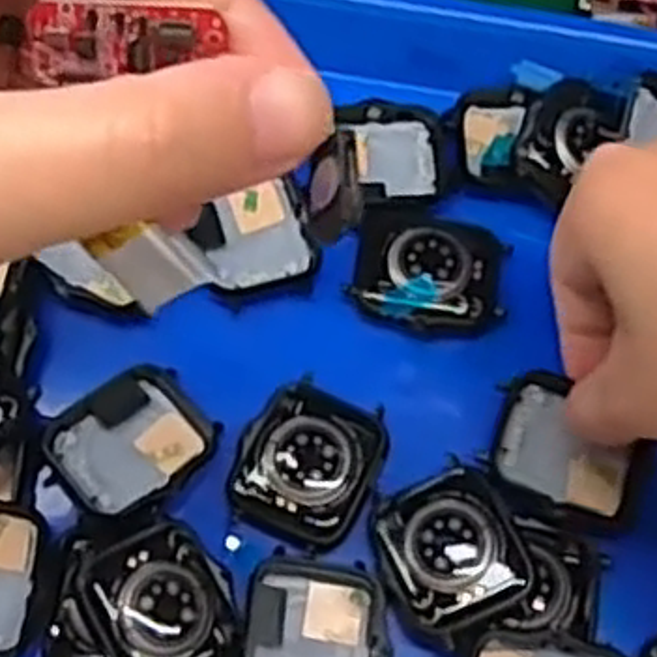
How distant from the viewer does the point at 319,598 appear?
32.1 cm

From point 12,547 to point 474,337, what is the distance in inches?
5.69

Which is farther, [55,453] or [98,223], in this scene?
[55,453]

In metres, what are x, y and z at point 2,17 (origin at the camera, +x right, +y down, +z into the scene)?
(-0.046, -0.044, 0.167)

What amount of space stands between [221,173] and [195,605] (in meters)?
0.177

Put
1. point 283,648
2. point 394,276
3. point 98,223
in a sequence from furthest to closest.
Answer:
point 394,276 > point 283,648 > point 98,223

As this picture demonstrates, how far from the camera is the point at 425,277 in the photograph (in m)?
0.352

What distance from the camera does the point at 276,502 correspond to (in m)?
0.326

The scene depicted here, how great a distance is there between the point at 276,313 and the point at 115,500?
0.074m

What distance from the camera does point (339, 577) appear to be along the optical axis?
1.062 ft

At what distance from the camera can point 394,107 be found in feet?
1.250

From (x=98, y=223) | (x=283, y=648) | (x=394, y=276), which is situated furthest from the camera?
(x=394, y=276)

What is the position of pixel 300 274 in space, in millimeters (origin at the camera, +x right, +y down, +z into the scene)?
(-8, -16, 355)

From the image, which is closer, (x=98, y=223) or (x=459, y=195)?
(x=98, y=223)

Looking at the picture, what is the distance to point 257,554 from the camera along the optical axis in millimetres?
322

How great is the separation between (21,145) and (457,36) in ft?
0.853

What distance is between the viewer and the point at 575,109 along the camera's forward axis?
1.235 ft

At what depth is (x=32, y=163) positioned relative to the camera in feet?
0.473

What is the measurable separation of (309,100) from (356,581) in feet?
0.622

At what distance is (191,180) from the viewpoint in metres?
0.154

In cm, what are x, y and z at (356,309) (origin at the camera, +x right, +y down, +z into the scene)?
(0.8, -0.6, 35.5)

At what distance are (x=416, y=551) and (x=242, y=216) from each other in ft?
0.382

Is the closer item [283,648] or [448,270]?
[283,648]
